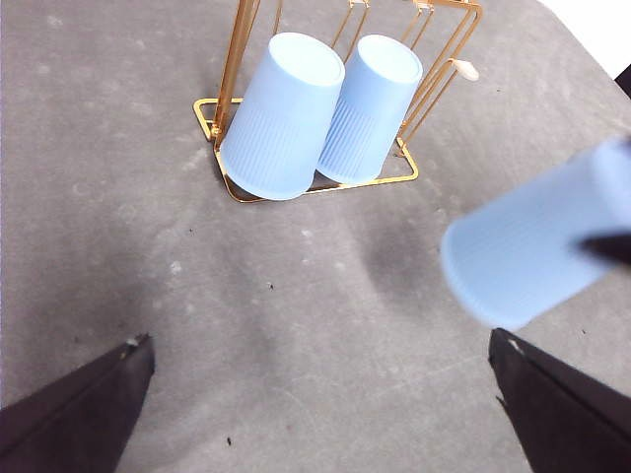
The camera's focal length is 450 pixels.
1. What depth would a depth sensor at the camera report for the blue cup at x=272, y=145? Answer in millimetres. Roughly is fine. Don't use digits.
Three hundred thirty-two millimetres
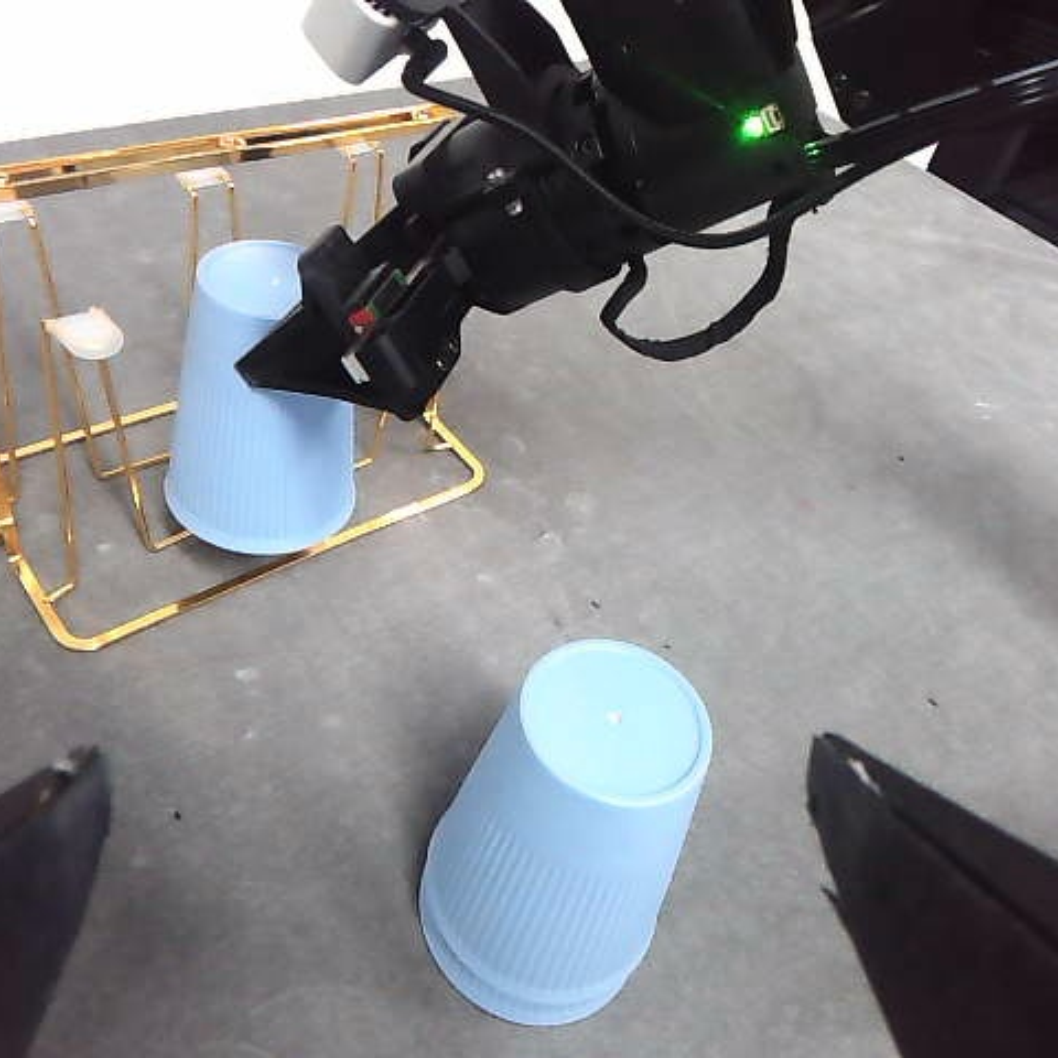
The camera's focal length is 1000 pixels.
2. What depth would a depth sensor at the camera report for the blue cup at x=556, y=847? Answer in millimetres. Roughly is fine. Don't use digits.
Two hundred eighty-seven millimetres
